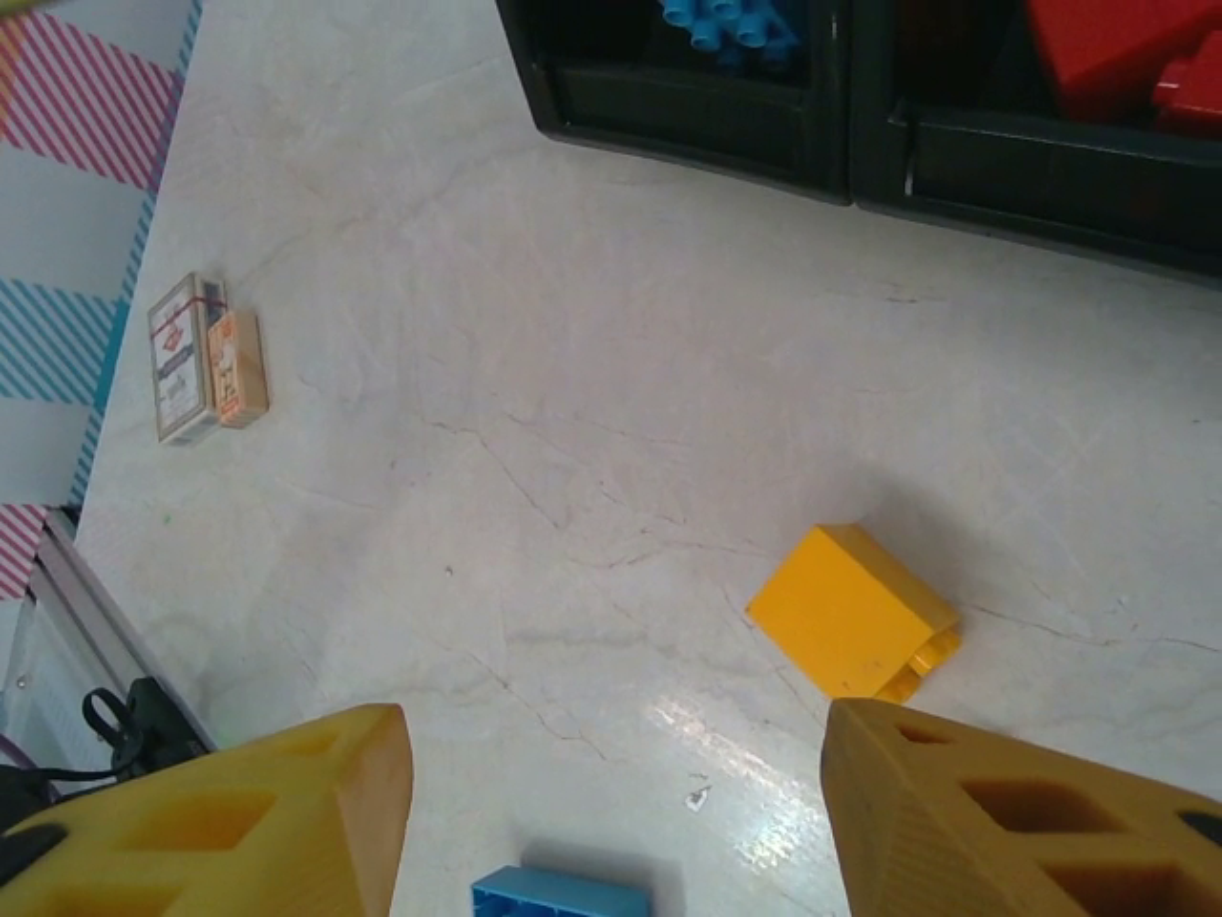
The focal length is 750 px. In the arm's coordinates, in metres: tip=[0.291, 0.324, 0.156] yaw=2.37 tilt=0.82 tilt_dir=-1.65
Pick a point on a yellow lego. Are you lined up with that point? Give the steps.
Yellow lego: at (850, 612)
Spot straight below the gripper: (871, 653)
Error right in the image ≈ -0.005 m
Error up in the image ≈ 0.011 m
Image right, in the arm's axes = (cos(yaw), sin(yaw)) = (cos(2.37), sin(2.37)) = (-0.717, 0.697)
Image up, in the arm's axes = (-sin(yaw), cos(yaw)) = (-0.697, -0.717)
Move = error right × image right + error up × image up = -0.005 × (-0.717, 0.697) + 0.011 × (-0.697, -0.717) = (-0.004, -0.011) m
Goal = tip + move = (0.291, 0.324) + (-0.004, -0.011) = (0.287, 0.313) m
Length of the move = √((-0.004)² + (-0.011)²) = 0.012 m
Lined up (within 0.02 m)? 0.012 < 0.02, so yes
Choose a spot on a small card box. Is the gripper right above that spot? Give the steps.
Small card box: at (197, 358)
Spot straight below the gripper: (871, 653)
Error right in the image ≈ -0.370 m
Error up in the image ≈ 0.141 m
Image right, in the arm's axes = (cos(yaw), sin(yaw)) = (cos(2.37), sin(2.37)) = (-0.717, 0.697)
Image up, in the arm's axes = (-sin(yaw), cos(yaw)) = (-0.697, -0.717)
Move = error right × image right + error up × image up = -0.370 × (-0.717, 0.697) + 0.141 × (-0.697, -0.717) = (0.167, -0.359) m
Goal = tip + move = (0.291, 0.324) + (0.167, -0.359) = (0.458, -0.035) m
Length of the move = √(0.167² + (-0.359)²) = 0.396 m
Lined up (within 0.02 m)? 0.396 ≥ 0.02, so no
